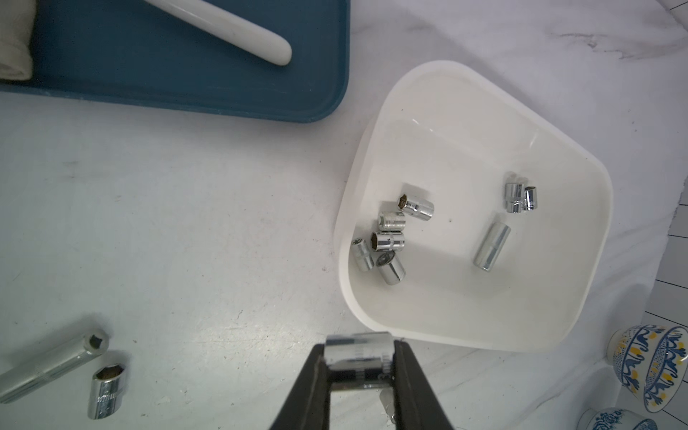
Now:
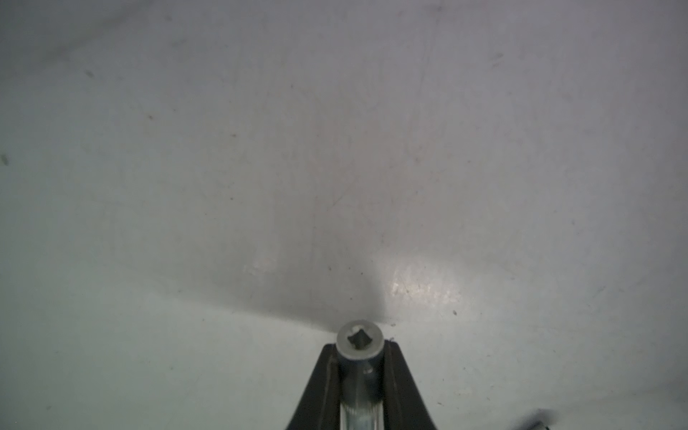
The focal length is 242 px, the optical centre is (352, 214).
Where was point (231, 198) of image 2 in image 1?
out of view
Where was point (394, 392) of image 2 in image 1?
on the gripper
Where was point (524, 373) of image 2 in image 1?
[205, 374]
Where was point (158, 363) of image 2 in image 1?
out of view
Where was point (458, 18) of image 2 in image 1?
[78, 180]
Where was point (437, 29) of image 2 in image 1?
[66, 185]
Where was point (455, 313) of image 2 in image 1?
[131, 338]
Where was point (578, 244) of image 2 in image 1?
[204, 284]
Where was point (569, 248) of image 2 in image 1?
[199, 287]
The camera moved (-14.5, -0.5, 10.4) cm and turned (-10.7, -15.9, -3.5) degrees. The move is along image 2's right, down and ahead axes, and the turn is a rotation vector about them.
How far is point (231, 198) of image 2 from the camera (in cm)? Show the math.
Same point in image 1: out of view, so can't triangulate
Depth ≈ 8.3 cm
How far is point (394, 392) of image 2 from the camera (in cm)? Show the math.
Same point in image 1: it moves with the camera, so can't triangulate
Depth ≈ 5.8 cm
